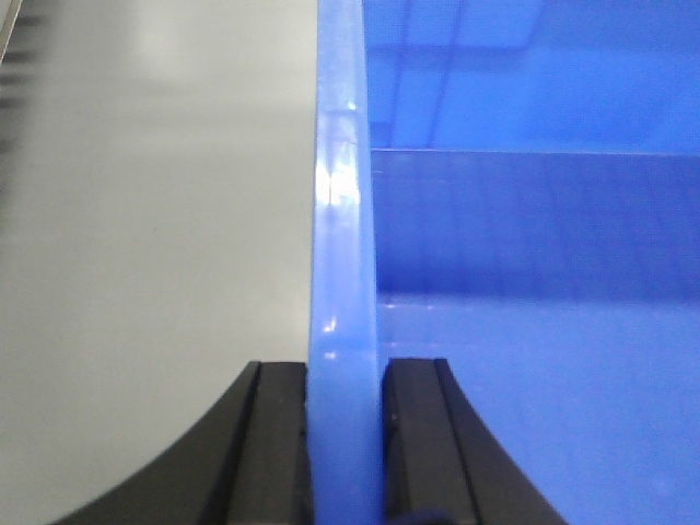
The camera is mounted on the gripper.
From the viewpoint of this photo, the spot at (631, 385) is 27 cm away.
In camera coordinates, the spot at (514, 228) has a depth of 32 cm.
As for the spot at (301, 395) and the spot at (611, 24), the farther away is the spot at (611, 24).
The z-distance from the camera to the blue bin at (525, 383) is 27 cm.
